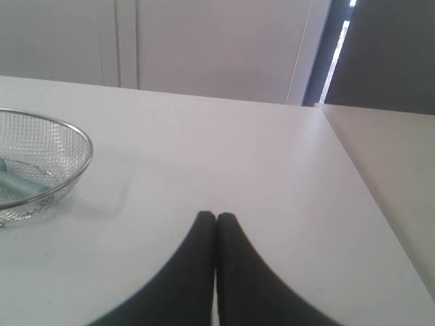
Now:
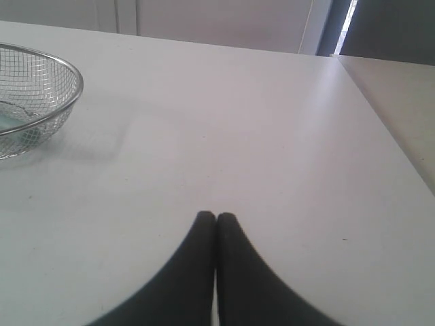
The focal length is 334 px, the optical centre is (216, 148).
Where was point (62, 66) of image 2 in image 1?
[73, 132]
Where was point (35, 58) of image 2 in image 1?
[49, 123]
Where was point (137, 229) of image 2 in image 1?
[139, 283]
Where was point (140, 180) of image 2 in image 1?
[141, 236]
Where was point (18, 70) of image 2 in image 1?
[33, 133]
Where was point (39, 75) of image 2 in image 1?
[52, 138]
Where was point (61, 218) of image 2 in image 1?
[73, 274]
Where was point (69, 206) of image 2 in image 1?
[80, 263]
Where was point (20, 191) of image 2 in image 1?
[36, 248]
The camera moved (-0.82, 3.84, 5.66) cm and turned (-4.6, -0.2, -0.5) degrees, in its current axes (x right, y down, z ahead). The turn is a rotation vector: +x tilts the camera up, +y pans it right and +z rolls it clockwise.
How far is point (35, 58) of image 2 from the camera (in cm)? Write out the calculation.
In image 1: (49, 123)
Lens distortion: small
With the camera's turn undone = (49, 123) rotated by (4.6, 0.2, 0.5) degrees = (49, 94)
Shift in y = 94 - 58 = 36 px
Pixels from centre = 94 - 148 = -54 px
Depth = (focal length × move down - pixels from centre × move ahead) / shift = (334 × 3.84 - (-54) × 5.66) / 36 = (1282.56 - (-305.64)) / 36 = 1588.2 / 36 = 44.1 cm
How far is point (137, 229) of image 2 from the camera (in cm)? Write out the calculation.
In image 1: (139, 283)
Lens distortion: small
With the camera's turn undone = (139, 283) rotated by (4.6, 0.2, 0.5) degrees = (141, 252)
Shift in y = 252 - 229 = 23 px
Pixels from centre = 252 - 148 = 104 px
Depth = (focal length × move down - pixels from centre × move ahead) / shift = (334 × 3.84 - 104 × 5.66) / 23 = (1282.56 - 588.64) / 23 = 693.92 / 23 = 30.2 cm
